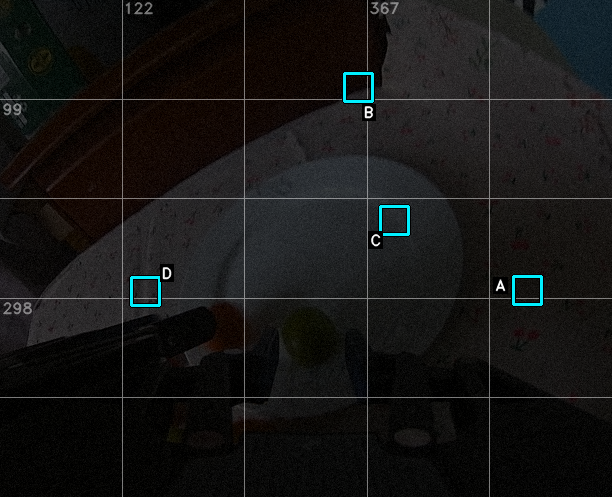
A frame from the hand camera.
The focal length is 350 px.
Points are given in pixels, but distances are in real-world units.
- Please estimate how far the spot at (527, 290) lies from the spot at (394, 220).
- 102 mm
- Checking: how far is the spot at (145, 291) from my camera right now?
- 307 mm
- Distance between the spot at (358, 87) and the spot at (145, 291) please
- 310 mm
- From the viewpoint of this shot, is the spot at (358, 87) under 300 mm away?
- nope
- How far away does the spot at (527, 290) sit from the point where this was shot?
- 169 mm
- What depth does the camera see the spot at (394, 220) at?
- 235 mm
